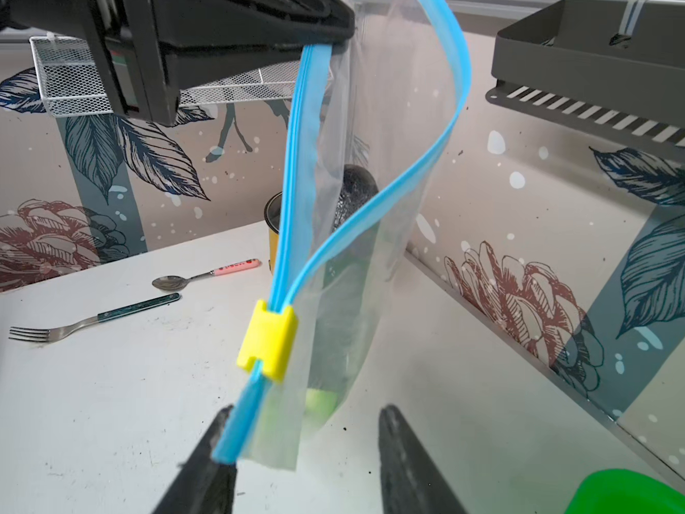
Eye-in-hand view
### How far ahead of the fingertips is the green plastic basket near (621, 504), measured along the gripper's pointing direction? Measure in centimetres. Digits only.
10.5

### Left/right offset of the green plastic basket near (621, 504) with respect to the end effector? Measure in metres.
right 0.266

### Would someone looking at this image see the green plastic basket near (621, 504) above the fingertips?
no

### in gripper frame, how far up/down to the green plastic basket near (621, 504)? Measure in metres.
down 0.243

